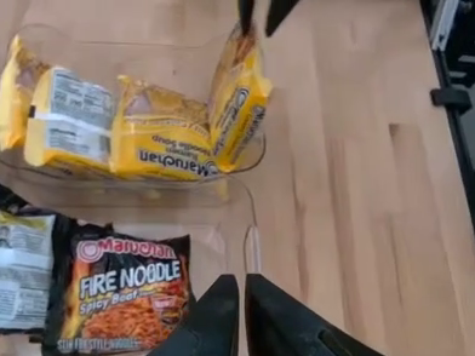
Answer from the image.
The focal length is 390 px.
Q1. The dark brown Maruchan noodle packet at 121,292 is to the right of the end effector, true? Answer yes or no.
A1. no

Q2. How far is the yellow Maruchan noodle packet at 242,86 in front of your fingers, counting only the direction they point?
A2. About 11.0 inches, forward only.

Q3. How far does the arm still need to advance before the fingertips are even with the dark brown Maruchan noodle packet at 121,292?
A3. Close to 8.5 inches.

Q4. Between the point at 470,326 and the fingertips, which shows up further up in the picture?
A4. The fingertips are further up in the picture.

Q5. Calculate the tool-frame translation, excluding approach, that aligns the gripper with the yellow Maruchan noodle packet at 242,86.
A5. Move the gripper 0.8 inches to the right and 1.9 inches up.

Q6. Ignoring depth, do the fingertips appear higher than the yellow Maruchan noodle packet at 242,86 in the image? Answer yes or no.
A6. No.

